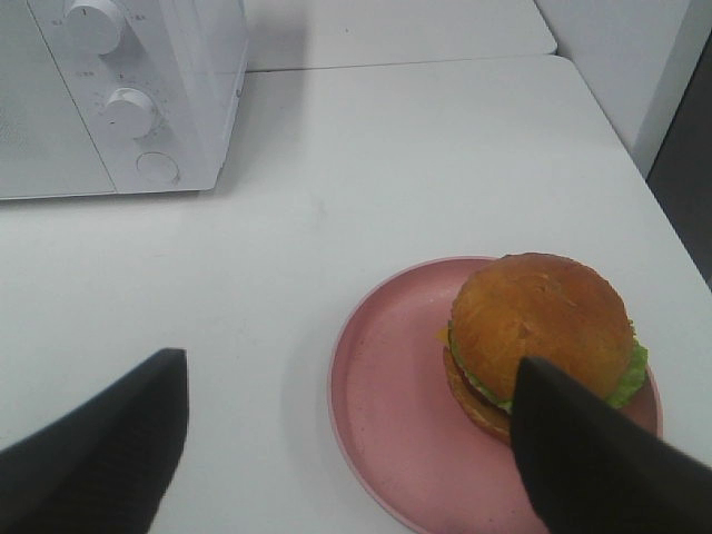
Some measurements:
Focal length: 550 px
(1) Next target the microwave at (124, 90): what gripper-frame move gets the fingertips there?
Solution: I'd say 17.7 cm to the left, 3.0 cm up and 36.3 cm forward.
(2) Next target the pink plate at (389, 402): what gripper-frame move gets the fingertips there?
Solution: I'd say 2.7 cm to the right, 16.0 cm down and 21.3 cm forward.
(3) Horizontally speaking, is the burger right of the tool tip? Answer yes or no.
Solution: Yes.
(4) The burger — depth?
Solution: Roughly 30.2 cm from the viewpoint.
